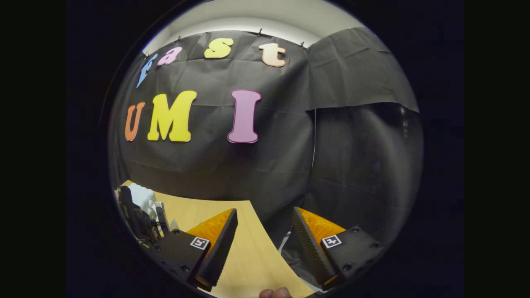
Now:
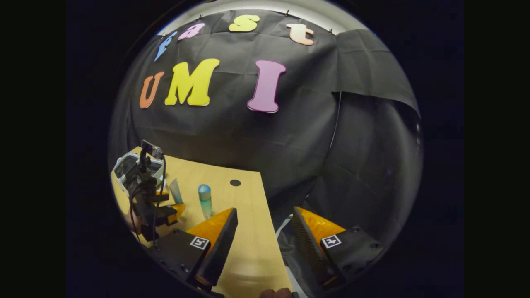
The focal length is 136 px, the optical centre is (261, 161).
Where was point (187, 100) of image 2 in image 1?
[169, 136]
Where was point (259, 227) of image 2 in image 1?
[266, 251]
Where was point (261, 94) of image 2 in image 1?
[240, 126]
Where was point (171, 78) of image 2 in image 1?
[151, 110]
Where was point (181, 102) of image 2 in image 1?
[163, 137]
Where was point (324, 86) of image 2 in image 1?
[298, 106]
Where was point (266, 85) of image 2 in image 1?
[243, 116]
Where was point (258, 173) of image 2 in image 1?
[248, 201]
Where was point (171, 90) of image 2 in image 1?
[152, 125]
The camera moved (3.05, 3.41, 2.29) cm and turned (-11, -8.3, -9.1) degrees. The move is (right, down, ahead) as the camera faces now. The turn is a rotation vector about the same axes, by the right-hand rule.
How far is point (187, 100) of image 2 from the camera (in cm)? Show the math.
In image 1: (169, 136)
Lens distortion: too large to triangulate
Depth ≈ 62.3 cm
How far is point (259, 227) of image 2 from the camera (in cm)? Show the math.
In image 1: (266, 251)
Lens distortion: too large to triangulate
Depth ≈ 43.1 cm
